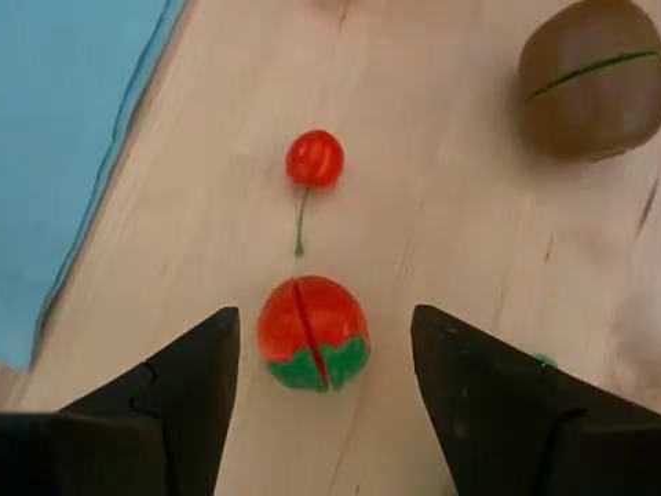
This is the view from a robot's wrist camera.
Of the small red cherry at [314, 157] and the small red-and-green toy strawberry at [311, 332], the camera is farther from the small red cherry.
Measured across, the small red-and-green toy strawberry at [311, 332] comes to 4.0 centimetres.
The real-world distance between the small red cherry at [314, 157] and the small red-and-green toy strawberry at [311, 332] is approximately 7.6 centimetres.
